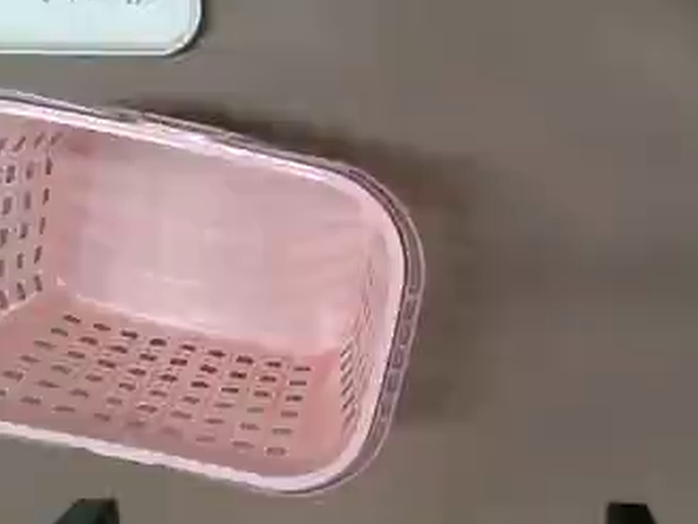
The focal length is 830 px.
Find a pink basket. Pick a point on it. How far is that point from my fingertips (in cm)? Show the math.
Where the fingertips would meet: pixel (368, 514), depth ≈ 15.6 cm
Pink basket: pixel (122, 286), depth ≈ 62.5 cm
Forward = object depth − fingertip depth = 62.5 − 15.6 = 46.9 cm
Right of the fingertips ≈ -21.1 cm
Down from the fingertips ≈ -2.0 cm
Total distance = √(forward² + right² + down²) = √(46.9² + (-21.1)² + (-2.0)²) = 51.5 cm
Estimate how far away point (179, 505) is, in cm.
67.3
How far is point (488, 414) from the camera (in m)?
0.66
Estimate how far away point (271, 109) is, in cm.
60.4
